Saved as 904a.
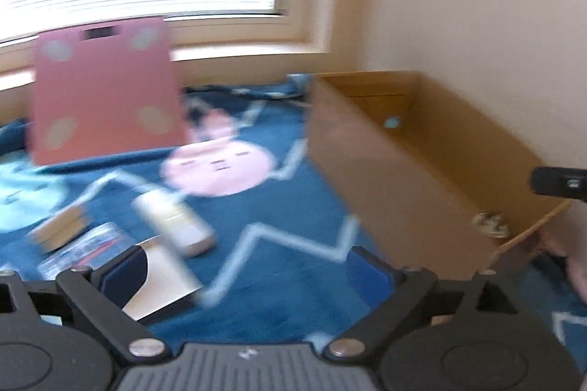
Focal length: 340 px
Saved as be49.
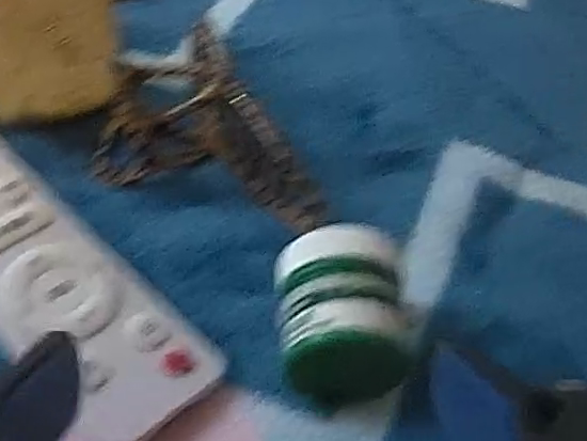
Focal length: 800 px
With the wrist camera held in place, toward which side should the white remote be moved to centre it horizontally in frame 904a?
Right
